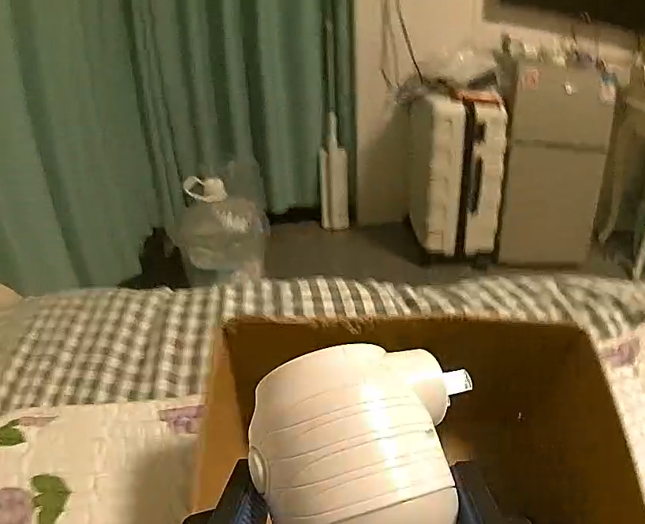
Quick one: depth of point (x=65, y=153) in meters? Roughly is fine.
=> 1.4 m
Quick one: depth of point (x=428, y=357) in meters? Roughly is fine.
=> 0.1 m
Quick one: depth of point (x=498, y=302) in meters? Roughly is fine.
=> 0.4 m
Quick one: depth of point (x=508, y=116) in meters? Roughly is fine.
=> 1.6 m
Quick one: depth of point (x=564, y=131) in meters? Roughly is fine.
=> 1.5 m
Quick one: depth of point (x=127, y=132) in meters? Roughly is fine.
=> 1.9 m
